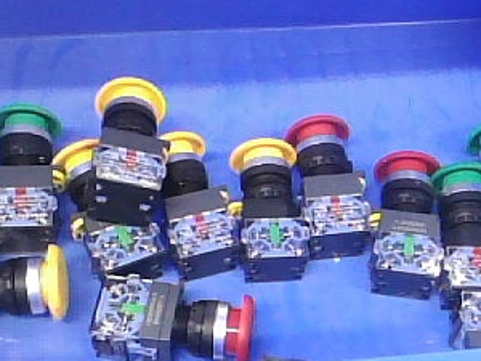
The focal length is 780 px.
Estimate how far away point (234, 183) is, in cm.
45.9
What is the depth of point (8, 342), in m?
0.396
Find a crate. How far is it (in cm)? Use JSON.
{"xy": [416, 15], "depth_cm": 53.2}
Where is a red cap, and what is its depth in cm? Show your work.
Location: (319, 124)
Endpoints: (287, 132), (349, 125)
Apparent size = √((349 - 287)² + (132 - 125)²) = 62 px
Actual size ≈ 3.6 cm
Distance from the camera = focal length · actual size / apparent size = 780 · 3.6 / 62 = 45.3 cm
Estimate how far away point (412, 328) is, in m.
0.419
